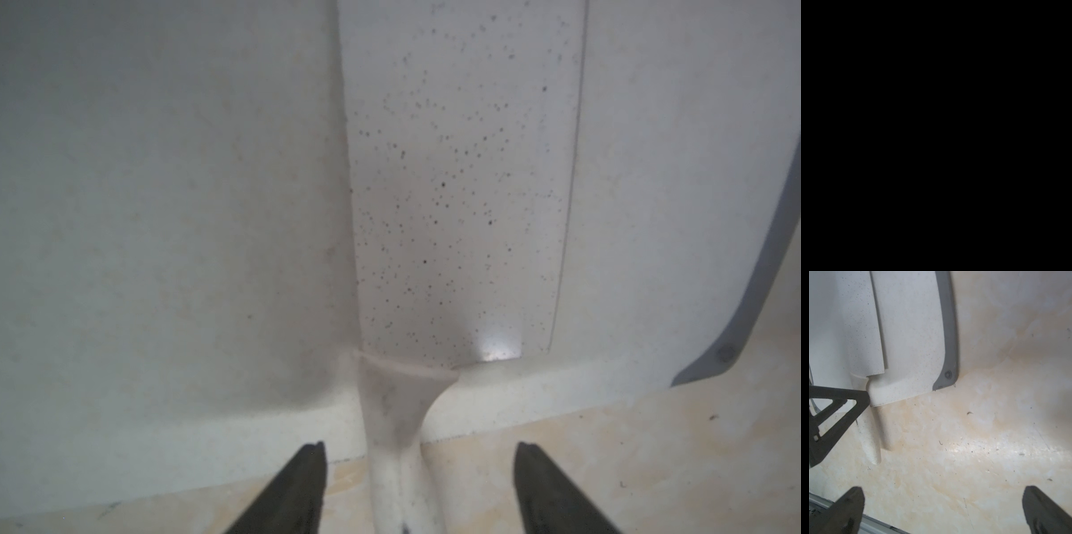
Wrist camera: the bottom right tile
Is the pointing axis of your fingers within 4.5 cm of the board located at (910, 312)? no
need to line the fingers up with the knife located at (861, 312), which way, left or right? left
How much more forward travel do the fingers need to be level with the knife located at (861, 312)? roughly 165 mm
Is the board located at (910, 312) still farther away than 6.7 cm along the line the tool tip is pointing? yes
